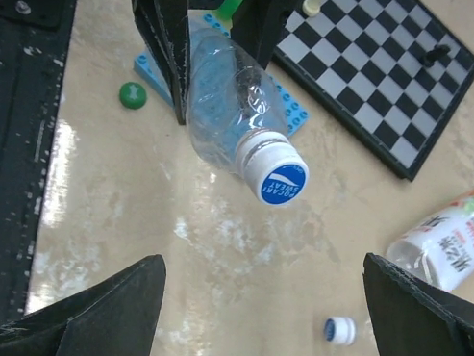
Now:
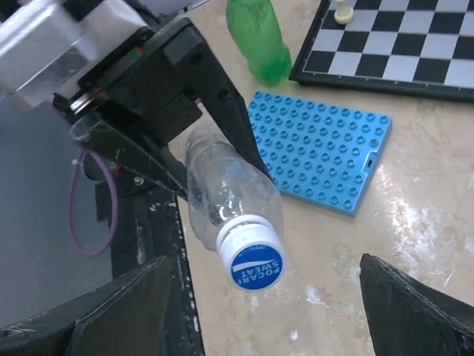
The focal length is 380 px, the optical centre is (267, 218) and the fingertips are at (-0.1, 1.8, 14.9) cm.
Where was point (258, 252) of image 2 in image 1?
[296, 173]
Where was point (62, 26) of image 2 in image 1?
out of view
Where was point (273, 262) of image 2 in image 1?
[296, 187]
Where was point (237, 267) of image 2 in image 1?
[274, 175]
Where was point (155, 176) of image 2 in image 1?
[172, 37]
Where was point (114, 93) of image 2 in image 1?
out of view
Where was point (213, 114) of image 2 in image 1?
[263, 24]
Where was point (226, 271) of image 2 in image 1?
[260, 173]
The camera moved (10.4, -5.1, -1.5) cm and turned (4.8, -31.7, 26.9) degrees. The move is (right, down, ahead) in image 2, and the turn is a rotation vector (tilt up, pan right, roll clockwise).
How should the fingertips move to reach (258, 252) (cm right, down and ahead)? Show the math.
Match in image 1: (296, 173)
Lens distortion: small
Without the rotation = (296, 173) rotated by (-4.8, 31.7, -26.9) degrees = (509, 133)
Parallax in x = 509 - 258 = 251 px
Pixels from centre = 509 - 267 = 242 px
Depth = (focal length · move right - pixels from centre · move ahead) / parallax = (380 · 10.4 - 242 · (-1.5)) / 251 = (3952 - (-363)) / 251 = 4315 / 251 = 17.2 cm
Right of the camera = (x - centre x) · depth / focal length = (258 - 267) · 17.2 / 380 = -0.4 cm
Down from the camera = (y - centre y) · depth / focal length = (252 - 218) · 17.2 / 380 = 1.5 cm
Offset = (right, down, depth) - fingertips = (-0.4, 1.5, 17.2) - (-0.1, 1.8, 14.9) = (-0.3, -0.3, 2.3) cm
Between the fingers? no
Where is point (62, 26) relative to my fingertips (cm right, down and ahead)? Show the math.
Match in image 1: out of view, so can't triangulate
Estimated depth ≈ 14.4 cm
Right of the camera ≈ -7.9 cm
Down from the camera ≈ -7.4 cm
Offset = (right, down, depth) - fingertips = (-7.9, -7.4, 14.4) - (-0.1, 1.8, 14.9) = (-7.8, -9.2, -0.5) cm
Between the fingers? no
